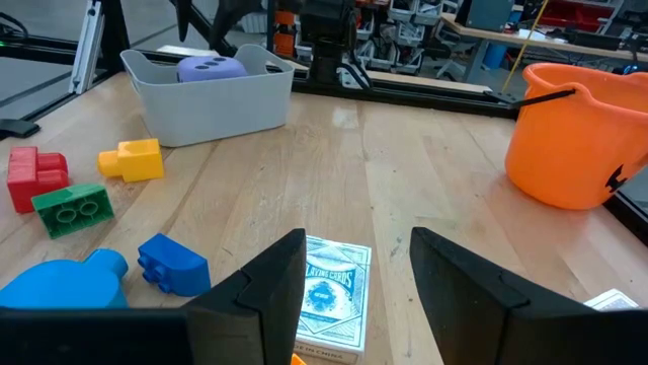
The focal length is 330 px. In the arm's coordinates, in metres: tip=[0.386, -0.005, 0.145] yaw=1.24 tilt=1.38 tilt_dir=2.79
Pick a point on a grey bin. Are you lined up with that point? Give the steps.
Grey bin: at (215, 110)
Going straight down, the gripper lands: below the image
Gap right in the image ≈ -0.136 m
Gap up in the image ≈ 0.298 m
Image right, in the arm's axes = (cos(yaw), sin(yaw)) = (cos(1.24), sin(1.24)) = (0.325, 0.946)
Image up, in the arm's axes = (-sin(yaw), cos(yaw)) = (-0.946, 0.325)
Move = gap right * image right + gap up * image up = -0.136 * (0.325, 0.946) + 0.298 * (-0.946, 0.325) = (-0.326, -0.032) m
New position = tip + move = (0.386, -0.005) + (-0.326, -0.032) = (0.060, -0.037) m
Distance to move = sqrt((-0.326)^2 + (-0.032)^2) = 0.328 m
Lined up (within 0.02 m)? 0.328 >= 0.02, so no
